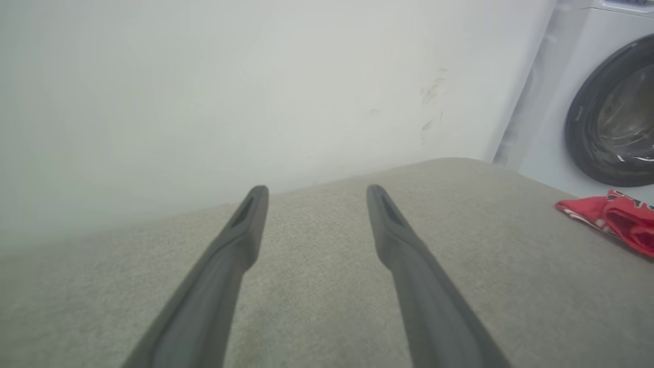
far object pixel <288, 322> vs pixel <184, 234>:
pixel <184, 234>
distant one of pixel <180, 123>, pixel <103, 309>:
pixel <180, 123>
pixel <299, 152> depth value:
0.502 meters
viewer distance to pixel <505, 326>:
0.173 meters
